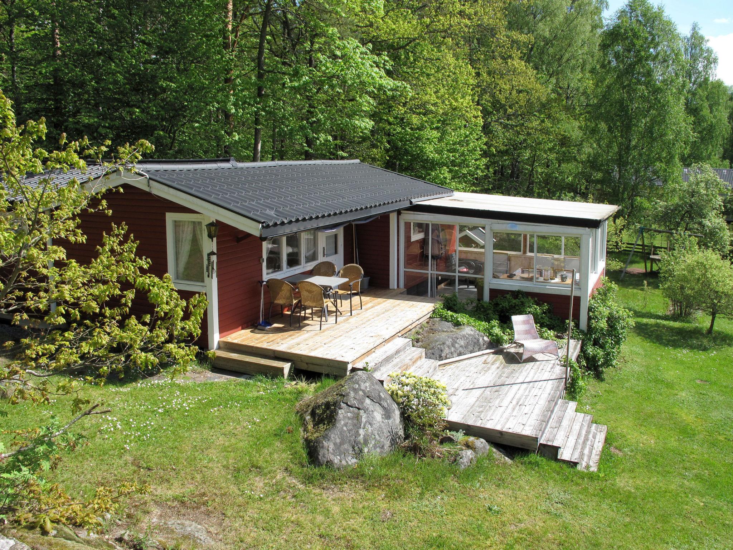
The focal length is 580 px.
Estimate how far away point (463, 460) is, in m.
6.980
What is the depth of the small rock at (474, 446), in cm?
732.4
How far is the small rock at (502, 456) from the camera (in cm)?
744.9
